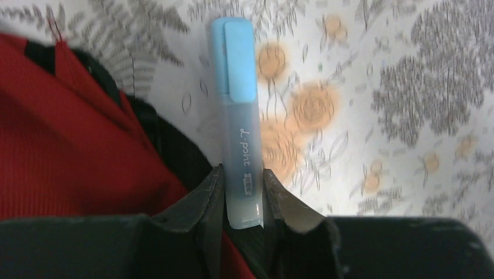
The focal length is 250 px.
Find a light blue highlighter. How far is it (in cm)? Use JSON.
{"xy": [232, 30], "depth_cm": 12.8}
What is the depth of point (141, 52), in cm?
13.8
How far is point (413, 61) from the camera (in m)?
0.16
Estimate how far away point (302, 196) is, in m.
0.17
